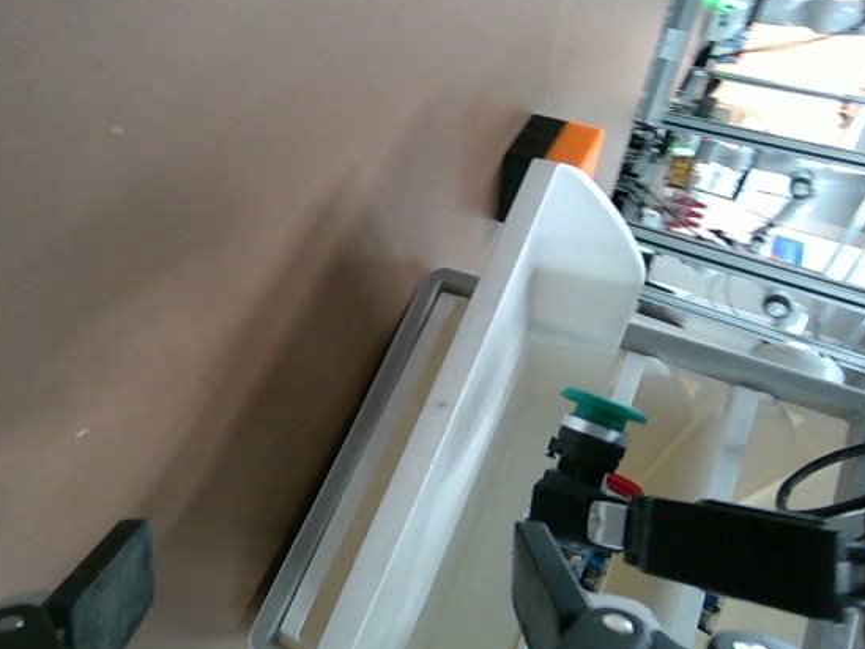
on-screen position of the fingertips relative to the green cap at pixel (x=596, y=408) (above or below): below
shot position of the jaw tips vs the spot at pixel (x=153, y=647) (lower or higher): higher
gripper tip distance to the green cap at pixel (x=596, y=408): 20.0cm
